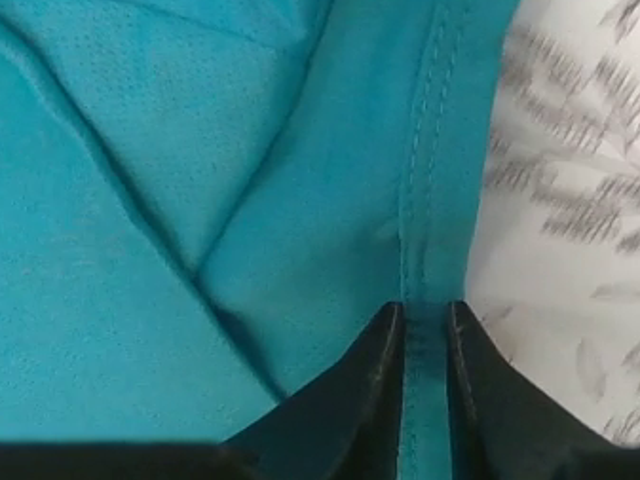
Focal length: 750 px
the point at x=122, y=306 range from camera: 157 mm
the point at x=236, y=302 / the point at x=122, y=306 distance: 23 mm
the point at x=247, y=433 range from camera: 86 mm
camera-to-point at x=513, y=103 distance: 137 mm
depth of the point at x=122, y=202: 148 mm
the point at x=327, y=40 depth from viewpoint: 139 mm
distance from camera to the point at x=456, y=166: 137 mm
